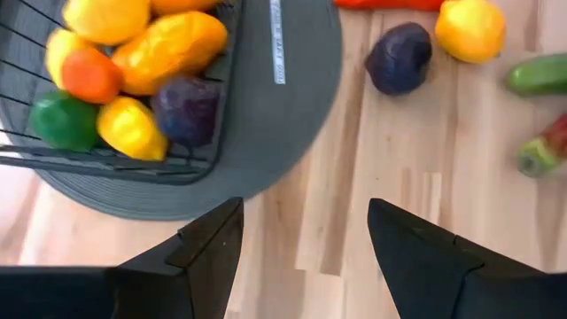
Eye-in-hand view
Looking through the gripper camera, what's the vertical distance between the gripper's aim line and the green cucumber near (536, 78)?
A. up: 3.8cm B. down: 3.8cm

A

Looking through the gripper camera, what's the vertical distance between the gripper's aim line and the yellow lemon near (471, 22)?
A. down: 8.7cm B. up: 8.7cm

B

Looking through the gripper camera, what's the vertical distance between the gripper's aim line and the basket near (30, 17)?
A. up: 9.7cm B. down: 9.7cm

A

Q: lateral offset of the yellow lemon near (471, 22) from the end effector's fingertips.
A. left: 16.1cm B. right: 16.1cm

B

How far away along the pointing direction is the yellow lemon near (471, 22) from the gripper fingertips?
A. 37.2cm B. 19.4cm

B

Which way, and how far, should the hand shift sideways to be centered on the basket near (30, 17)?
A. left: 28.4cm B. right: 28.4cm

A

